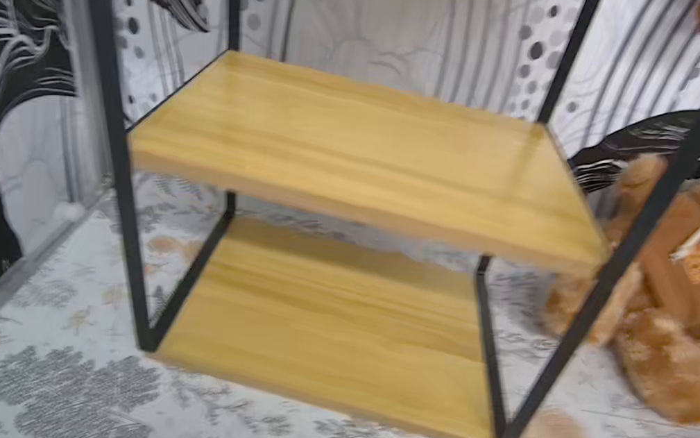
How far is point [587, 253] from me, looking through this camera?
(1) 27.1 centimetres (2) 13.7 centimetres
1
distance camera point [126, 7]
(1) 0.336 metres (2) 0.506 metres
2
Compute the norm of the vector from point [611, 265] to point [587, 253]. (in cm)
1.8 centimetres
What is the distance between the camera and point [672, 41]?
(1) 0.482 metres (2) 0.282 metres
1
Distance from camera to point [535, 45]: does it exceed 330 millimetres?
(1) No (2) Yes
2
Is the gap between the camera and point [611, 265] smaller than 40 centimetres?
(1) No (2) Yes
2
